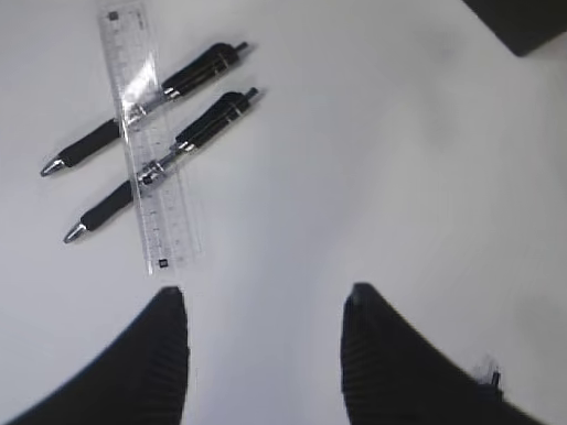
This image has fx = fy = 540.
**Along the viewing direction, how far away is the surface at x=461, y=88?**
Somewhere near 33.8cm.

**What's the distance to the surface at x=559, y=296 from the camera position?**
I'd estimate 33.7cm.

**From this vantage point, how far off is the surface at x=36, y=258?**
Around 33.0cm.

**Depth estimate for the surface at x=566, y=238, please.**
Roughly 33.8cm.

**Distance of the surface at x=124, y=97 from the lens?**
I'd estimate 32.9cm.

